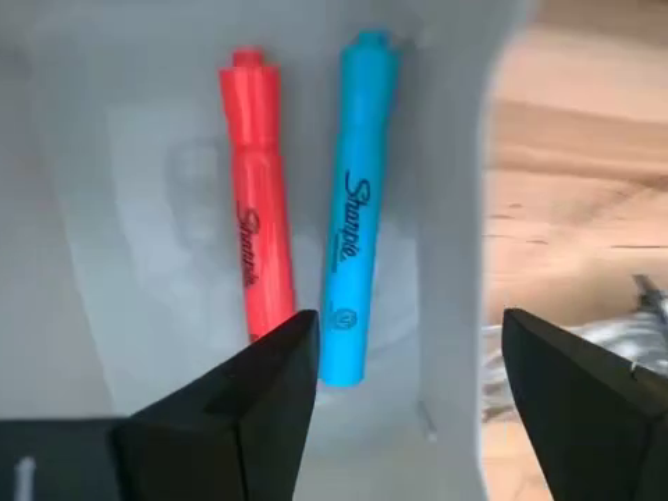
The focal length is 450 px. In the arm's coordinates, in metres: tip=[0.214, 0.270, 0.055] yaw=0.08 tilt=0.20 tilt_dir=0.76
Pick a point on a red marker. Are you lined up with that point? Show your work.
Red marker: at (255, 209)
Going straight down, the gripper lands at: (374, 267)
Offset right in the image ≈ -0.041 m
Offset up in the image ≈ 0.026 m
Image right, in the arm's axes = (cos(yaw), sin(yaw)) = (cos(0.08), sin(0.08)) = (0.997, 0.080)
Image up, in the arm's axes = (-sin(yaw), cos(yaw)) = (-0.080, 0.997)
Move = offset right · image right + offset up · image up = -0.041 · (0.997, 0.080) + 0.026 · (-0.080, 0.997) = (-0.043, 0.023) m
Target = tip + move = (0.214, 0.270) + (-0.043, 0.023) = (0.171, 0.293) m
Length of the move = √((-0.043)² + 0.023²) = 0.049 m
Lined up (within 0.02 m)? 0.049 ≥ 0.02, so no
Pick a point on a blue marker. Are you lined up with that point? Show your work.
Blue marker: at (355, 209)
Going straight down, the gripper lands at: (374, 267)
Offset right in the image ≈ -0.010 m
Offset up in the image ≈ 0.026 m
Image right, in the arm's axes = (cos(yaw), sin(yaw)) = (cos(0.08), sin(0.08)) = (0.997, 0.080)
Image up, in the arm's axes = (-sin(yaw), cos(yaw)) = (-0.080, 0.997)
Move = offset right · image right + offset up · image up = -0.010 · (0.997, 0.080) + 0.026 · (-0.080, 0.997) = (-0.012, 0.025) m
Target = tip + move = (0.214, 0.270) + (-0.012, 0.025) = (0.202, 0.295) m
Length of the move = √((-0.012)² + 0.025²) = 0.028 m
Lined up (within 0.02 m)? 0.028 ≥ 0.02, so no
